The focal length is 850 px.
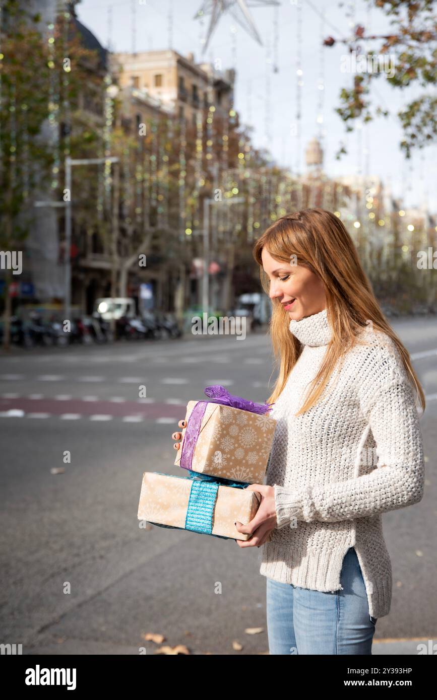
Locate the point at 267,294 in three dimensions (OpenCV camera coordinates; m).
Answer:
(0.13, -0.15, 2.22)

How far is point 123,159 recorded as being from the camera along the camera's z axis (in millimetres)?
34969

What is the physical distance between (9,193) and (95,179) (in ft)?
37.4

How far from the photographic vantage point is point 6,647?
12.3 feet

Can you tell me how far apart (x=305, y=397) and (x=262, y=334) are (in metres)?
43.3

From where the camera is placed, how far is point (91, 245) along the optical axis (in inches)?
1951

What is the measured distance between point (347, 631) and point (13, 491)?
17.4 ft

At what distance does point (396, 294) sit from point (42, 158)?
1764 cm

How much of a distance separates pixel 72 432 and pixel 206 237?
29790 mm

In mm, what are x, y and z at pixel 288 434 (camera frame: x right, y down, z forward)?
(171, 207, 2078)

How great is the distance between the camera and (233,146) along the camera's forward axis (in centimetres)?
2534

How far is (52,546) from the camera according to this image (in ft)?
17.9

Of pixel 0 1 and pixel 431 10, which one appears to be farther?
pixel 0 1

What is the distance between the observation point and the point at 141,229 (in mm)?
38188

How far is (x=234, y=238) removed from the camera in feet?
112

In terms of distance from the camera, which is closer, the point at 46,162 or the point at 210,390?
the point at 210,390

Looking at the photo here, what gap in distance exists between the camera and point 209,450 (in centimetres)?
193

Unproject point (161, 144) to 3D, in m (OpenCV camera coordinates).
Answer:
(-2.43, -8.77, 36.12)

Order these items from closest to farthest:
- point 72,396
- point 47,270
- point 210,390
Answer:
point 210,390 < point 72,396 < point 47,270

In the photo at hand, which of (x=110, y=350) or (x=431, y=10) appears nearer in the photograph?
(x=431, y=10)

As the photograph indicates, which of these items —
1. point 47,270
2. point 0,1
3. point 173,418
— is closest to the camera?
point 173,418

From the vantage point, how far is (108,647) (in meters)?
3.87

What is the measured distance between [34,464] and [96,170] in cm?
2819
